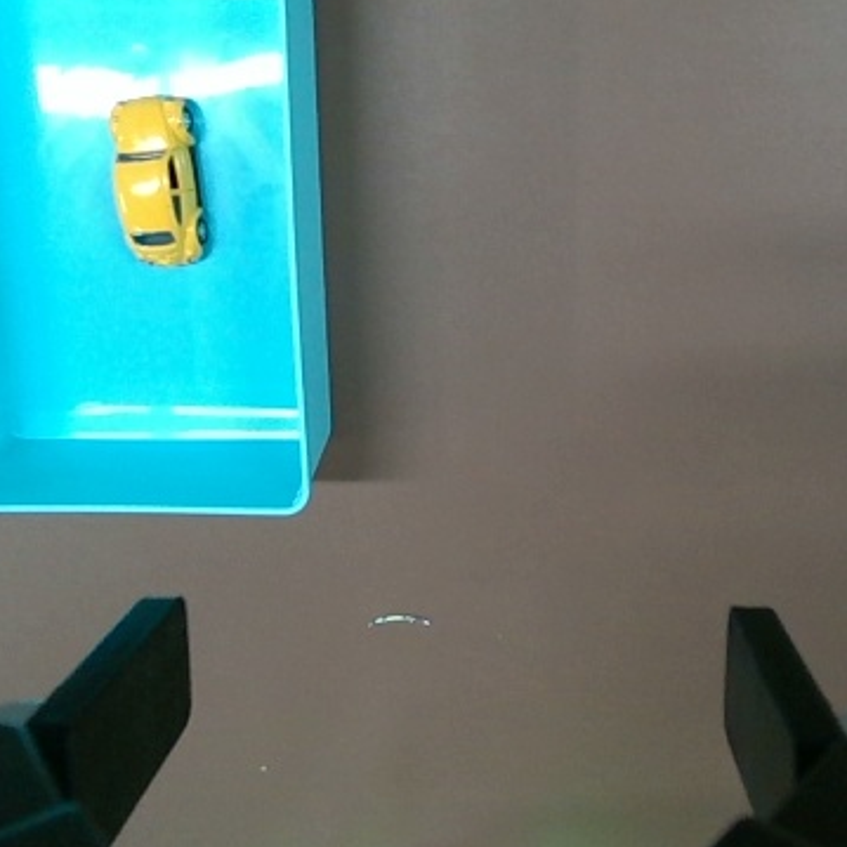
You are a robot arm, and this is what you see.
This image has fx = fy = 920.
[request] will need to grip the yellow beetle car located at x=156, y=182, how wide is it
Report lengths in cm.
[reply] My estimate is 4.7 centimeters.
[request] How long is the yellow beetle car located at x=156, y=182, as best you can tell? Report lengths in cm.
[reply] around 10.2 centimeters
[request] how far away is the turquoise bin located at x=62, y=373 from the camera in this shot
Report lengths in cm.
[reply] 60.6 centimeters from the camera.
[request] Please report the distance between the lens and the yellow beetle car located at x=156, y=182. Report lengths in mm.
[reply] Around 541 millimeters.
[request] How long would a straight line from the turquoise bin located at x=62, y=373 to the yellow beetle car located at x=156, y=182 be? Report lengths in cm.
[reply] My estimate is 16.2 centimeters.
